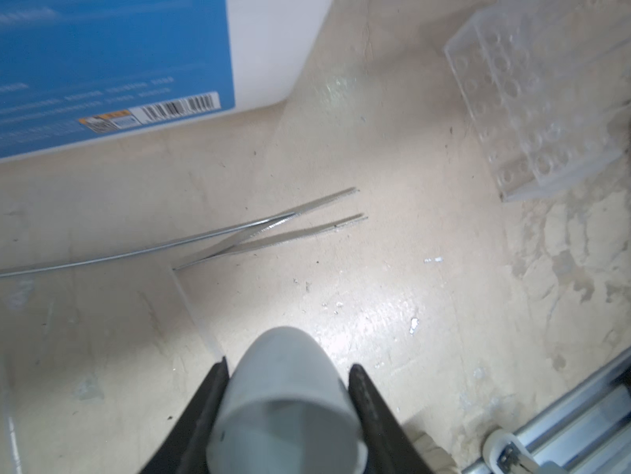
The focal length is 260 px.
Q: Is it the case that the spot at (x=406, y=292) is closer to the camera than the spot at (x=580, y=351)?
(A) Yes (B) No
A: (A)
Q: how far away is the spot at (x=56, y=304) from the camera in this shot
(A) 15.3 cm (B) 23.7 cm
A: (A)
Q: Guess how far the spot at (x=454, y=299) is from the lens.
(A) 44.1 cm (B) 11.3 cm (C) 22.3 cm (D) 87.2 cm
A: (C)
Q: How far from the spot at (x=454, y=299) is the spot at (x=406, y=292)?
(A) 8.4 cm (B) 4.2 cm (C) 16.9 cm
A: (B)
